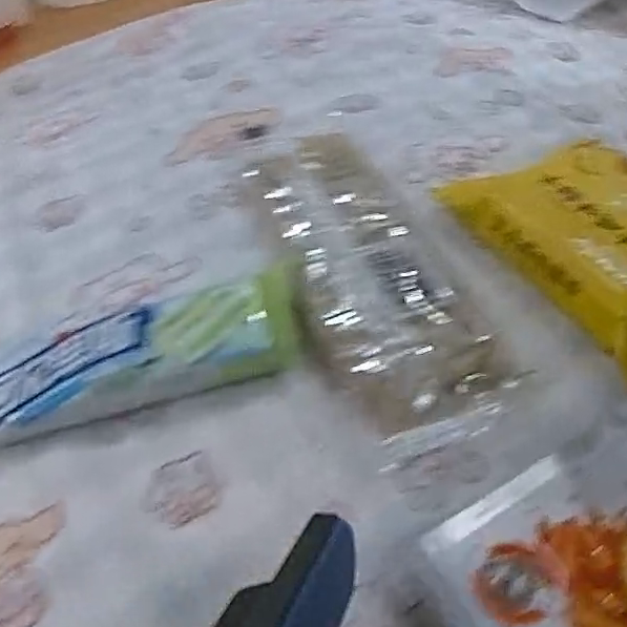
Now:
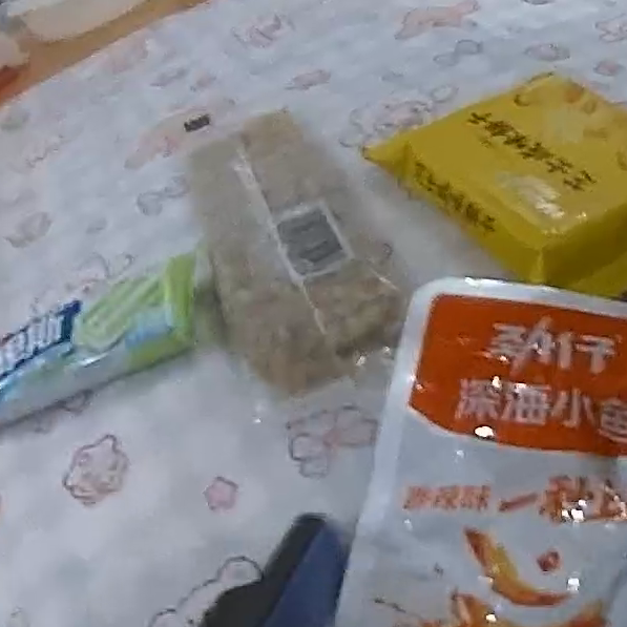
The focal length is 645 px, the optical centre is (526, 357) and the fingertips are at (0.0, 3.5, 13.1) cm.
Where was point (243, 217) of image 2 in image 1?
[328, 242]
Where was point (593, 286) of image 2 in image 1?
out of view
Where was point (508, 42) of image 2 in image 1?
[545, 97]
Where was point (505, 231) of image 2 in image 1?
[589, 295]
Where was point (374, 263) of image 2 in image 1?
[466, 307]
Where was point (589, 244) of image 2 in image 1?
out of view
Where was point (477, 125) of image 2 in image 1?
[549, 186]
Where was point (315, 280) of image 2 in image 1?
[415, 318]
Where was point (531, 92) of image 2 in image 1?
[588, 160]
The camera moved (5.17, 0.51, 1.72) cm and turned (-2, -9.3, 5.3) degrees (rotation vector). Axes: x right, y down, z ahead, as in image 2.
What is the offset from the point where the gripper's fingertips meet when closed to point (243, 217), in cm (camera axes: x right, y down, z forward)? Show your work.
In image 1: (328, 242)
Lens distortion: too large to triangulate
Depth by eye ≈ 17.8 cm
Right of the camera ≈ -8.5 cm
Down from the camera ≈ -4.2 cm
Offset = (right, down, depth) − fingertips = (-8.5, -4.2, 17.8) − (0.0, 3.5, 13.1) = (-8.5, -7.7, 4.7) cm
Between the fingers? no
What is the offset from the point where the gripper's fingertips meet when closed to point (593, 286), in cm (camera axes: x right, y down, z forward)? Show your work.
In image 1: out of view, so can't triangulate
Depth by eye ≈ 16.1 cm
Right of the camera = (x − centre x) × depth / focal length = (593 − 526) × 16.1 / 645 = 1.7 cm
Down from the camera = (y − centre y) × depth / focal length = (286 − 357) × 16.1 / 645 = -1.8 cm
Offset = (right, down, depth) − fingertips = (1.7, -1.8, 16.1) − (0.0, 3.5, 13.1) = (1.7, -5.3, 3.0) cm
Between the fingers? no
